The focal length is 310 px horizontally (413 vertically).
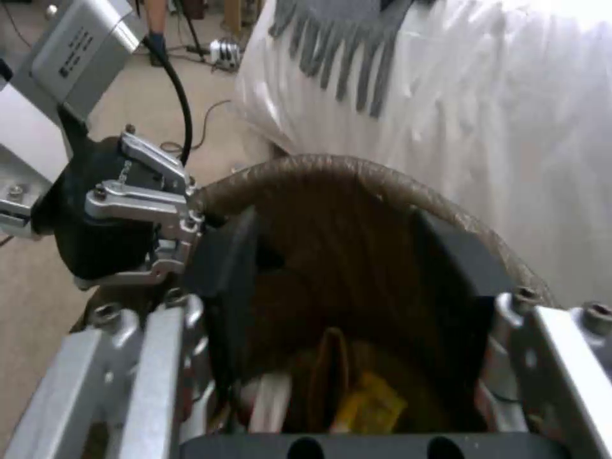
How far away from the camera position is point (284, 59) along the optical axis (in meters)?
0.73

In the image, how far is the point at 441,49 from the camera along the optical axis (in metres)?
0.38

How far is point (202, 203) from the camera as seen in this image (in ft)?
0.69

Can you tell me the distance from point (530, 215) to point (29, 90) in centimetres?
37.8

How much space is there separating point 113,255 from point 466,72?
1.214 feet

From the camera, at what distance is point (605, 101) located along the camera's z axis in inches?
9.52

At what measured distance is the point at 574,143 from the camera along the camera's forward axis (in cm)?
25.6

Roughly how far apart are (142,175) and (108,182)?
0.03 meters

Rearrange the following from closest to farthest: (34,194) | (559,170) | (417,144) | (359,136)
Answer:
1. (34,194)
2. (559,170)
3. (417,144)
4. (359,136)

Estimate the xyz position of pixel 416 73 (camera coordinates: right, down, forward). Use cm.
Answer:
(14.6, -15.4, 40.6)

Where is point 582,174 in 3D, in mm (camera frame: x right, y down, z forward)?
(227, -33, 250)

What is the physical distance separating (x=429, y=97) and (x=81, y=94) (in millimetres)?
359

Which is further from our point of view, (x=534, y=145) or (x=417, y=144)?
(x=417, y=144)

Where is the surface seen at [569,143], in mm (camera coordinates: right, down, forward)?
(223, -54, 258)

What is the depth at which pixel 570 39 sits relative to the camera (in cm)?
26.9

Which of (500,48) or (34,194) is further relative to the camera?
(500,48)

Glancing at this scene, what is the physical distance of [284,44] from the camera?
73.2 cm

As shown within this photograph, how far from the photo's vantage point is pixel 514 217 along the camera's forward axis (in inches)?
11.53

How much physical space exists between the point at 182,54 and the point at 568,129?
211.6 cm

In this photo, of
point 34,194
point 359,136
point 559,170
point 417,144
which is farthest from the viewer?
point 359,136

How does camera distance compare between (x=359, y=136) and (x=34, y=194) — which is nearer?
(x=34, y=194)

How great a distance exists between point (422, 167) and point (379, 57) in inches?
6.31

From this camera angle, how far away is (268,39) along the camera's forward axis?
2.611 ft
